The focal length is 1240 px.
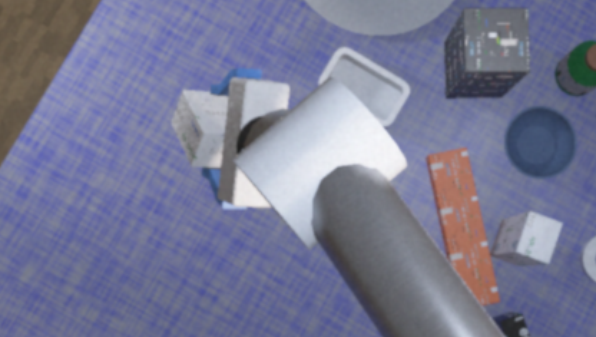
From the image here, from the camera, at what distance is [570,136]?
1501mm

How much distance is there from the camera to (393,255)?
0.99 metres

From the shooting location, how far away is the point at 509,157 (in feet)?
4.89

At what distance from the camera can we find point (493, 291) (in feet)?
4.83

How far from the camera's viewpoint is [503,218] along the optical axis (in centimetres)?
151.8

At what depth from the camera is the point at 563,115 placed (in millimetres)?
1494

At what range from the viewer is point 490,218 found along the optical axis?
1.52m

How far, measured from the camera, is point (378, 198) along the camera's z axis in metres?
1.02
